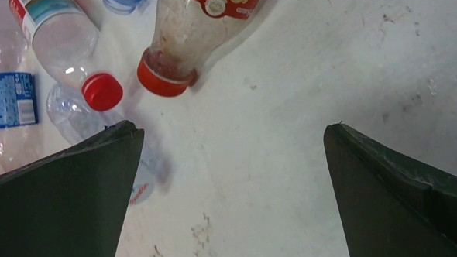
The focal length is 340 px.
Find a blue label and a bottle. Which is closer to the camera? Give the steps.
Blue label: at (10, 87), depth ≈ 45.5 cm
Bottle: at (60, 31), depth ≈ 32.1 cm
Depths: 32.1 < 45.5
Closer: bottle
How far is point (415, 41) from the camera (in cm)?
15.9
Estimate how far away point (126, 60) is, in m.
0.33
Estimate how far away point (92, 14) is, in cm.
37.4
